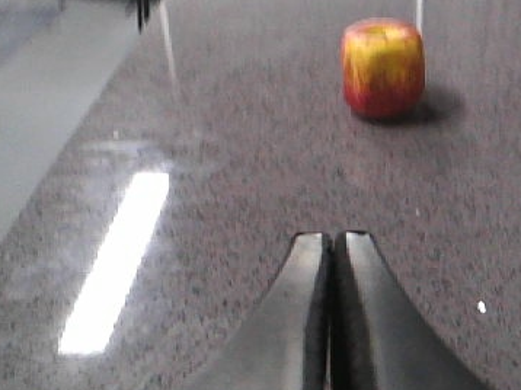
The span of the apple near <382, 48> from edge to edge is 61 mm.
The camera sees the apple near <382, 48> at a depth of 525 mm.
